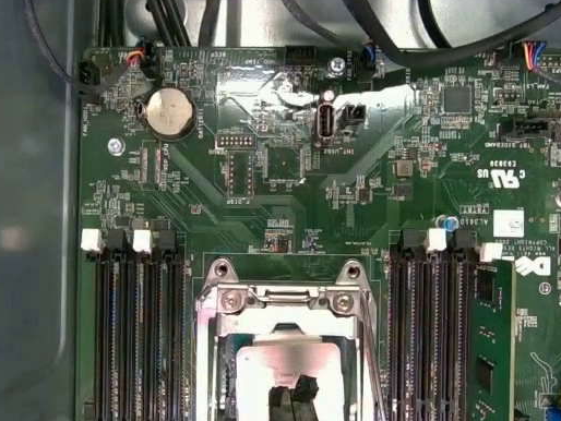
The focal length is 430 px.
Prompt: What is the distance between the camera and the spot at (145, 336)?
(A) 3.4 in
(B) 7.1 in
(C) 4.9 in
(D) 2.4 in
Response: B

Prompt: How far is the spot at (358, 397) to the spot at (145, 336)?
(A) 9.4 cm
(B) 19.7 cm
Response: A

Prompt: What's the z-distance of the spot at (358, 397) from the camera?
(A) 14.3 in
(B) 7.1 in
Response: B

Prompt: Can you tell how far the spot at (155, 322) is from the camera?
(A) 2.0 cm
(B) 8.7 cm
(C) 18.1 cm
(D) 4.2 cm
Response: C

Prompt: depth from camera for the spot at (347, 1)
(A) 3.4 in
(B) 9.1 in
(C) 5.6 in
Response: C

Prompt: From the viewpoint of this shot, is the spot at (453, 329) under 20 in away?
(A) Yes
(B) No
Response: A

